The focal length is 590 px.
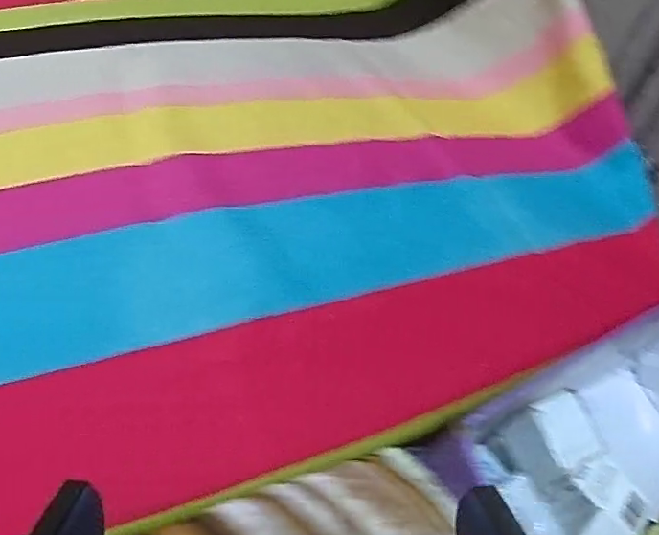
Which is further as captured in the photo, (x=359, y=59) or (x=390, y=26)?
(x=390, y=26)

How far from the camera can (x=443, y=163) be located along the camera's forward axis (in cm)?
36.9

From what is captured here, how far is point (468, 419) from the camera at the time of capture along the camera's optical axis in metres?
0.238

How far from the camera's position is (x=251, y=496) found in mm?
192

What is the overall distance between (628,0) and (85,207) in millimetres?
941

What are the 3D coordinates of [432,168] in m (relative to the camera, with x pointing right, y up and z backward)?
(0.064, 0.062, -0.361)

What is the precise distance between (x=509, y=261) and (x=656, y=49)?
0.819 metres

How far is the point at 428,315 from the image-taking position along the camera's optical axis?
27.7cm

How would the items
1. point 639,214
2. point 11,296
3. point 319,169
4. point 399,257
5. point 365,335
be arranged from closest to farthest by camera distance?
point 11,296, point 365,335, point 399,257, point 319,169, point 639,214

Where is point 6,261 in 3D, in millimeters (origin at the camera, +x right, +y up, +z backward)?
(-136, 5, -224)

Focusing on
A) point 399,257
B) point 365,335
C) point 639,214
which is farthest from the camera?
point 639,214

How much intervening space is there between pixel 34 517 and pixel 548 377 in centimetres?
22.8

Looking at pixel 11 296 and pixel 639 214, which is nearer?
pixel 11 296

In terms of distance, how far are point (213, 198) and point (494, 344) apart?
0.154 m

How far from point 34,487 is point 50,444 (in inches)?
0.68

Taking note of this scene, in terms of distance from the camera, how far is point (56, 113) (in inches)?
11.58

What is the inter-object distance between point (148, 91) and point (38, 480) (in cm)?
23.6

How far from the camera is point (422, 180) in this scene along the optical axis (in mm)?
349

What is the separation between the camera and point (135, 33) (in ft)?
1.223

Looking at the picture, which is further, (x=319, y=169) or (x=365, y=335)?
(x=319, y=169)

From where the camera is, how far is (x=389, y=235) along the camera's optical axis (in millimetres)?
305

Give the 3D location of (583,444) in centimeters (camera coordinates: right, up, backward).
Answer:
(14.4, -9.4, -29.8)

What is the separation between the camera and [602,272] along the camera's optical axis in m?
0.354
